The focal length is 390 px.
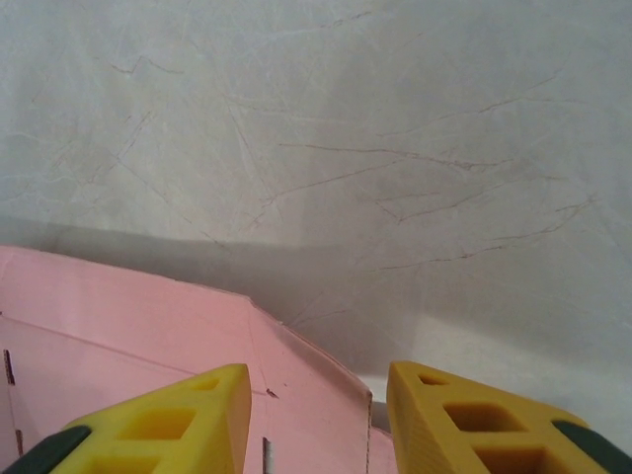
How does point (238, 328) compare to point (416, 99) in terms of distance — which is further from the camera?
point (238, 328)

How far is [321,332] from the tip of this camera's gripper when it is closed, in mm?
32

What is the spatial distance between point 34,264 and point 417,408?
0.175 m

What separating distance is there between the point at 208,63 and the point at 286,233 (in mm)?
61

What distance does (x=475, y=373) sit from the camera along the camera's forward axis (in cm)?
10.7

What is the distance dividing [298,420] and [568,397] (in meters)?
0.080

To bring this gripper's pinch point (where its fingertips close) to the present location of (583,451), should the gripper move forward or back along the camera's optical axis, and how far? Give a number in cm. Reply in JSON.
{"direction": "back", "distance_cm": 3.8}

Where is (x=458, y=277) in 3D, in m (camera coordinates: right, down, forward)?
(0.040, 0.011, 0.105)

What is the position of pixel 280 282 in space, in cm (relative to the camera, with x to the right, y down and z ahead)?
(-1.0, 1.5, 12.7)

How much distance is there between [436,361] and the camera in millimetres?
111

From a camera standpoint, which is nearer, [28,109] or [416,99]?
[416,99]

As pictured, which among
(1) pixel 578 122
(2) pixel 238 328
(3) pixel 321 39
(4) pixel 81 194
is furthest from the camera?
(4) pixel 81 194

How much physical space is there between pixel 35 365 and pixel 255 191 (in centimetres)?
15.0

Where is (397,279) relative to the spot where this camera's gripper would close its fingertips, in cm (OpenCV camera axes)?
(2.3, -2.3, 1.9)

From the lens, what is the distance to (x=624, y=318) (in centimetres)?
9.2

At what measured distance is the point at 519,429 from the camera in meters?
0.062

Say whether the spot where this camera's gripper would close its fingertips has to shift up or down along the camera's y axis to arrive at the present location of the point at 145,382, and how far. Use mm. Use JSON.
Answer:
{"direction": "down", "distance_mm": 24}

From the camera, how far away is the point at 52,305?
171 millimetres

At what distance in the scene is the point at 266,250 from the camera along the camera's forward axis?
0.127m

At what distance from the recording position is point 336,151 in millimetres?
113

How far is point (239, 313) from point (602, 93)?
4.64 inches

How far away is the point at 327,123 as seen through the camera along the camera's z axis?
0.371 feet

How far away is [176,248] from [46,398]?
0.117m

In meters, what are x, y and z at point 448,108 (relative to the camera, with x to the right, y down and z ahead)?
(0.036, -0.034, 0.100)

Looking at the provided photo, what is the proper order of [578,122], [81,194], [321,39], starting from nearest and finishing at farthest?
[578,122]
[321,39]
[81,194]

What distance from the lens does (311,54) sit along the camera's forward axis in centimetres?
11.2

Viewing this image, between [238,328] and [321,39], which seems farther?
[238,328]
